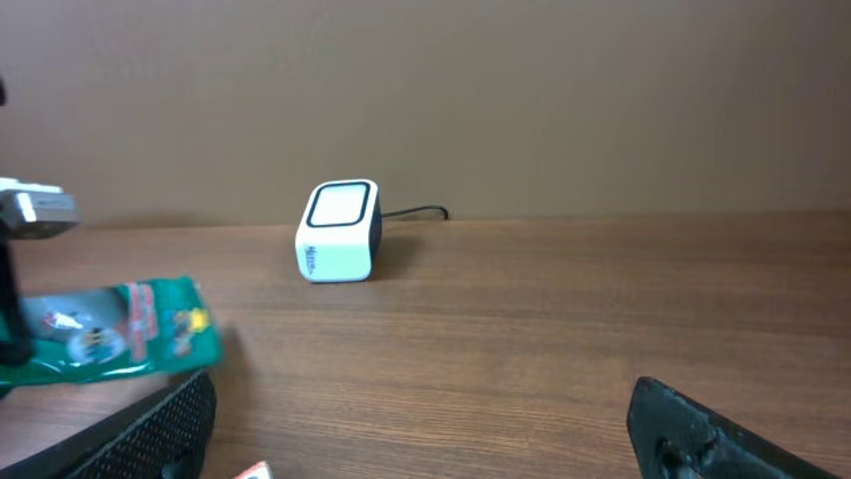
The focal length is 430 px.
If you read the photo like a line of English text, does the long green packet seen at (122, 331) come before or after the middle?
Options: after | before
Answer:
before
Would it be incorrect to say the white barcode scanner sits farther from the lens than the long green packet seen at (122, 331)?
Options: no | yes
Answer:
no
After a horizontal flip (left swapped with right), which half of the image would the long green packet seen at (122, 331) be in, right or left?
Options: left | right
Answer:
right
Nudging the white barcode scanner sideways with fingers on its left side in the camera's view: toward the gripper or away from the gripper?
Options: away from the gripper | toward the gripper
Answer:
toward the gripper
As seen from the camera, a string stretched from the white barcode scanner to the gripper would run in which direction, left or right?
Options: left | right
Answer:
right
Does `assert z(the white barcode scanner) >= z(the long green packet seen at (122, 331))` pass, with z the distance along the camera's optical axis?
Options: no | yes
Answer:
yes
